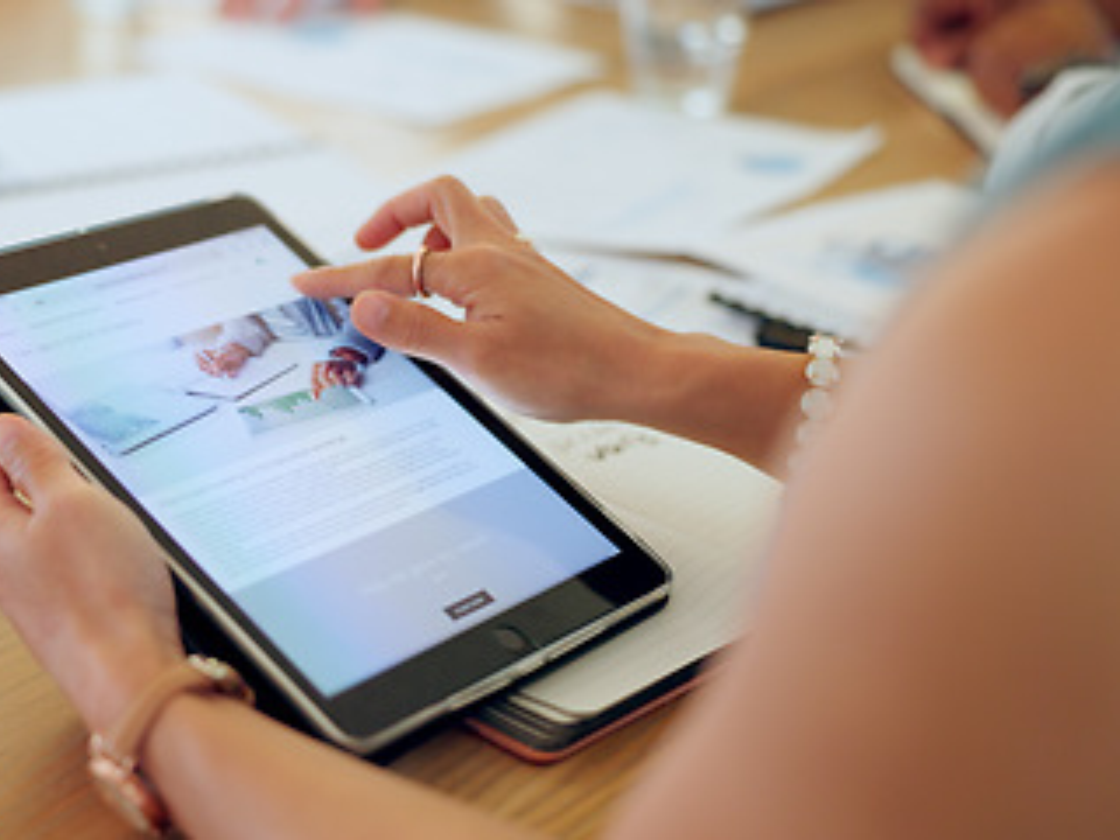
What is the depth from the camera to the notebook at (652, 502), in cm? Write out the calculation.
Opposite edges: (616, 423), (560, 760)
Physical size across the line of sight ≈ 15.3 cm
Size in pixels = √((616 - 560)² + (760 - 423)²) = 342 px
Focal length ≈ 1560 px
Depth = focal length × physical size / size in pixels = 1560 × 15.3 / 342 = 69.8 cm
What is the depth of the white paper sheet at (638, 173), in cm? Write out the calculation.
Opposite edges: (446, 170), (879, 136)
Physical size across the line of sight ≈ 35.9 cm
Size in pixels = √((879 - 446)² + (170 - 136)²) = 434 px
Depth = focal length × physical size / size in pixels = 1560 × 35.9 / 434 = 129.0 cm
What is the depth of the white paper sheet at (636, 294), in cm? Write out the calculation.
Opposite edges: (543, 250), (753, 342)
Physical size across the line of sight ≈ 15.4 cm
Size in pixels = √((753 - 543)² + (342 - 250)²) = 229 px
Depth = focal length × physical size / size in pixels = 1560 × 15.4 / 229 = 104.9 cm
